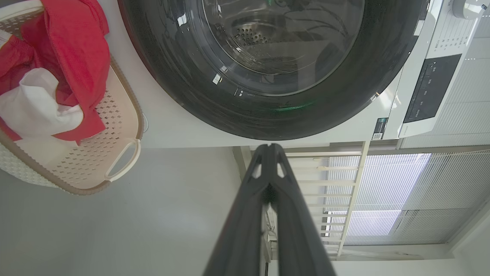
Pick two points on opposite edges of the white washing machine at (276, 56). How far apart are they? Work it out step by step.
Real span ≈ 71.0 cm
Edge pixels: (115, 56), (463, 56)
Span in pixels = 463 - 115 = 348 px
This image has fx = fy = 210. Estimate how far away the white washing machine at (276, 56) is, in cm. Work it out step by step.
Depth = focal length · real span / span in pixels = 210 · 71.0 / 348 = 42.8 cm
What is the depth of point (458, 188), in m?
1.919
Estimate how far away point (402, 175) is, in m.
1.896
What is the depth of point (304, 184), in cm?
197.5
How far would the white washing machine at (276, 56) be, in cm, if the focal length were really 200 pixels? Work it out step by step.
Depth = focal length · real span / span in pixels = 200 · 71.0 / 348 = 40.8 cm
